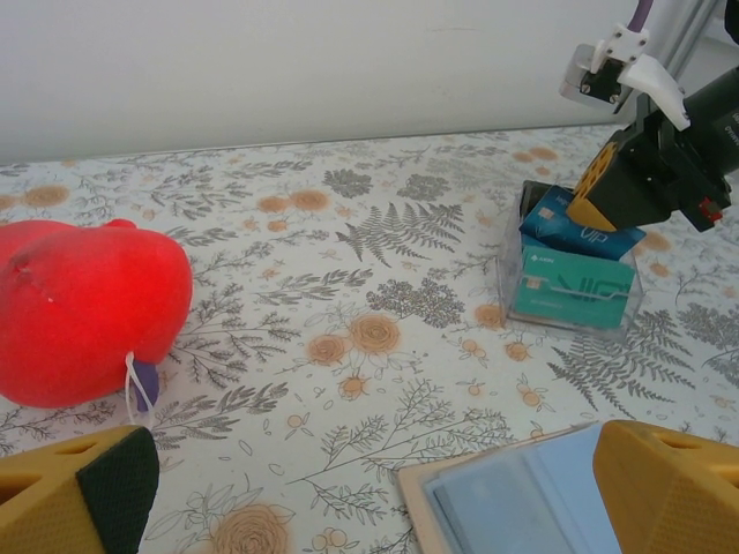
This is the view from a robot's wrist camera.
**Estimate how far from the lens the blue credit card at (566, 225) is. (Unit: inches) Just the number.**
14.9

**how far away is the spot at (330, 327) from the camera in this shot
(Unit: inches) Just the number.**
14.5

**What is the distance between the camera and the card holder at (508, 508) (inches)? Just the number.**
10.7

**Between the red plush at (81, 313) and the spot at (472, 444), which is at greater depth?**
spot at (472, 444)

**What is the distance between the camera and the spot at (363, 438) (inches)? Just the number.**
11.8

